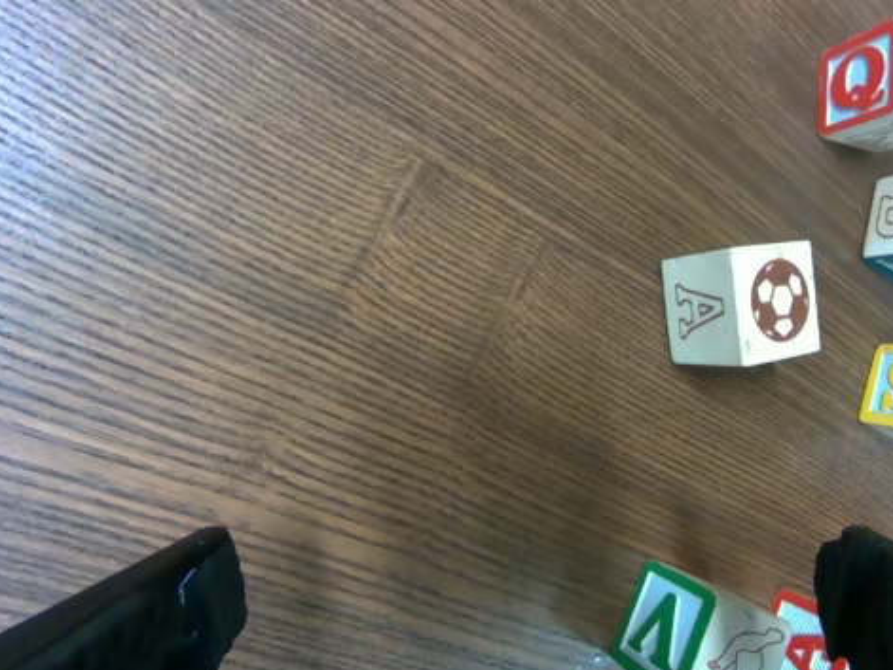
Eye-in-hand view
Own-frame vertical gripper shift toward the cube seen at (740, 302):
up
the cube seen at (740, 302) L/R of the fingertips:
right
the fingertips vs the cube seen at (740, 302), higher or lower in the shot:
lower
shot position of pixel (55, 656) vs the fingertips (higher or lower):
lower
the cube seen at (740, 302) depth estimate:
0.154 m
